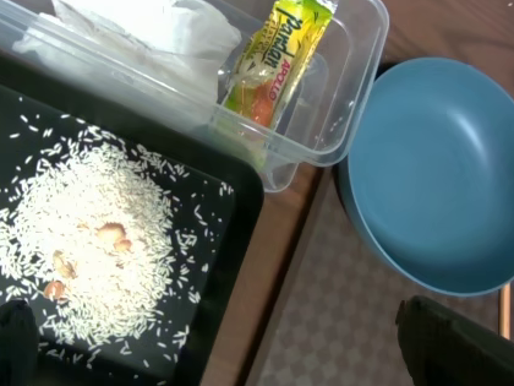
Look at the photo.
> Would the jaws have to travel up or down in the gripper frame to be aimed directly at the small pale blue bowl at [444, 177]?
Down.
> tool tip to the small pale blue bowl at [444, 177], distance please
0.365 m.
